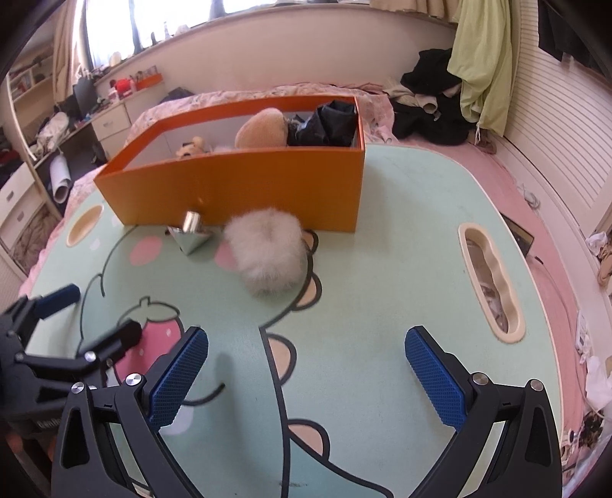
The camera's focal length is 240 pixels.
> In this picture, how far from the camera is pixel (404, 250), in centimetres? Roughly is fine.
about 17 centimeters
> Pixel (220, 162) is how far from the camera, in centimetres? Roughly is fine.
about 14 centimeters
> between pixel (306, 395) and pixel (349, 221) which is further from camera
pixel (349, 221)
> What is the depth value of pixel (287, 311), in centimetres? Roughly is fine.
about 14 centimeters
> Say the depth of pixel (304, 197). Answer in centimetres. Roughly is fine.
about 16 centimeters
> In three-dimensional space, how far apart are pixel (448, 295) and pixel (220, 162), in centimetres? Roughly is fine.
about 18 centimeters
